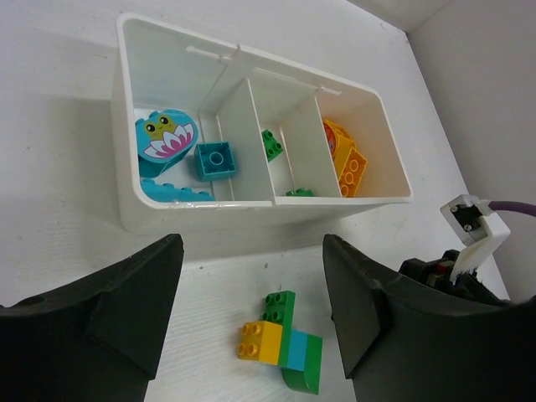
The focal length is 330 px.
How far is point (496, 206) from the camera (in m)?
0.281
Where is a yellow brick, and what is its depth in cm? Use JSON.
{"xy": [260, 345], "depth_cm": 26.4}
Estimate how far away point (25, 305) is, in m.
0.071
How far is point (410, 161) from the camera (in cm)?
58.4
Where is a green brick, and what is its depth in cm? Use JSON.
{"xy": [278, 303], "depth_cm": 29.9}
